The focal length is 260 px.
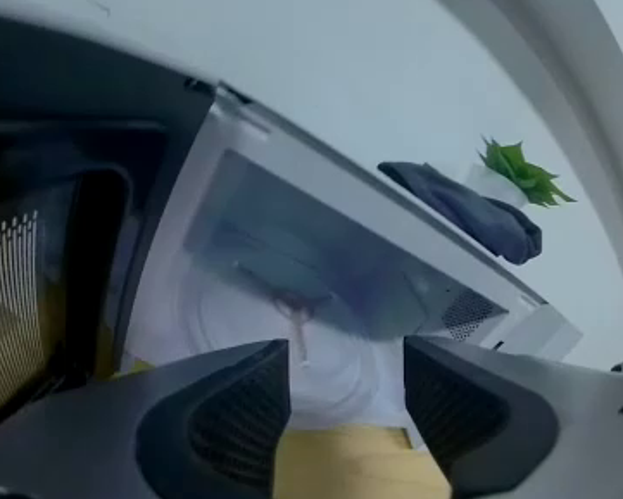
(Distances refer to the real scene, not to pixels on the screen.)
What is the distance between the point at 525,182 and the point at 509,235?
16.1 cm

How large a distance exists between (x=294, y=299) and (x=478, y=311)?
0.764 feet

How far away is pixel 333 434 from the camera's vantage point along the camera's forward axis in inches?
10.54

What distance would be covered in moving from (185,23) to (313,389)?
1.824 ft

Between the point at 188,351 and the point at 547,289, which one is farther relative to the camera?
the point at 547,289

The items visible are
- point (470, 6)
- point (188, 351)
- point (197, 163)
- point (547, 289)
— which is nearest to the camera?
point (197, 163)

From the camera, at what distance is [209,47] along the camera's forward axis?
1.118 ft

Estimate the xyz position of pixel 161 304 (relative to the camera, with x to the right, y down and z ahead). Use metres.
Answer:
(-0.115, 0.044, 0.192)

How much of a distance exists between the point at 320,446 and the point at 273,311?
0.162 metres

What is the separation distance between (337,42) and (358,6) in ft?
0.244

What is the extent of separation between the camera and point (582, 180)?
0.459 meters

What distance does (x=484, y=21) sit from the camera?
308 mm

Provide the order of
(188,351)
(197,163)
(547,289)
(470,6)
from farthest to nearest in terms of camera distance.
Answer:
1. (547,289)
2. (470,6)
3. (188,351)
4. (197,163)

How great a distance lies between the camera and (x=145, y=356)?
20.9cm

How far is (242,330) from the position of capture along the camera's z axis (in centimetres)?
27.8

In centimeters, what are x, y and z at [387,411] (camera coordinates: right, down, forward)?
(8.6, 19.9, 28.6)

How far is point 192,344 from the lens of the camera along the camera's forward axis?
0.230 metres

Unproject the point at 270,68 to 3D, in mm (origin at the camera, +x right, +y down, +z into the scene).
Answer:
(-75, -288, 361)

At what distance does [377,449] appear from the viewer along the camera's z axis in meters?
0.274

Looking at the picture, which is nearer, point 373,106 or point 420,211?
point 420,211

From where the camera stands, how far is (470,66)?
352 millimetres

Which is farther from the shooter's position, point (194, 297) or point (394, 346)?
point (394, 346)

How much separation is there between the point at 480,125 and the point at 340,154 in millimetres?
447
